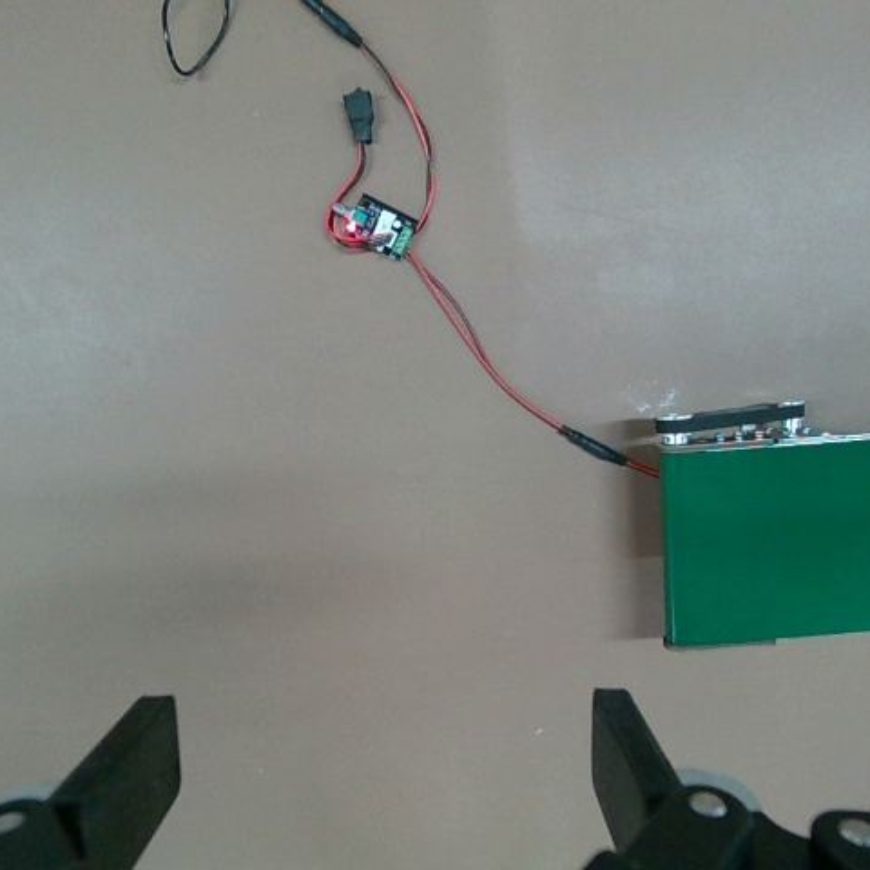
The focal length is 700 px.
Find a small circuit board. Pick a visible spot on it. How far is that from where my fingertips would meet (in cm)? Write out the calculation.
Where the fingertips would meet: pixel (389, 708), depth ≈ 16.4 cm
Small circuit board: pixel (381, 222), depth ≈ 54.6 cm
Ahead = object depth - fingertip depth = 54.6 - 16.4 = 38.2 cm
Right of the fingertips ≈ -3.0 cm
Down from the fingertips ≈ -23.4 cm
Distance = √(ahead² + right² + down²) = √(38.2² + (-3.0)² + (-23.4)²) = 44.9 cm
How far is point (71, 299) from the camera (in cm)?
56.6
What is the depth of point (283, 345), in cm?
57.0
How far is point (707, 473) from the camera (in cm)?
51.3
